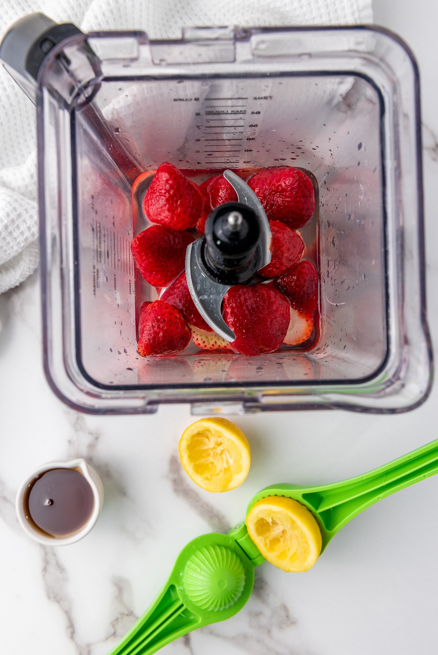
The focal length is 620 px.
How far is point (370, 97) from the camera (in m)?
0.359
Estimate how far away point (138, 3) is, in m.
0.419
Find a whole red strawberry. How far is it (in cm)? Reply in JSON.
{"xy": [256, 318], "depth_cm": 39.0}
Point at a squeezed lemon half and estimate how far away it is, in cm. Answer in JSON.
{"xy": [284, 533], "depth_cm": 44.3}
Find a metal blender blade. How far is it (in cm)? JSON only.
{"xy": [212, 287], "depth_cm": 39.9}
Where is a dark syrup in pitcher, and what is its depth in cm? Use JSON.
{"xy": [61, 502], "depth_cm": 43.5}
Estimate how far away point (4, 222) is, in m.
0.432
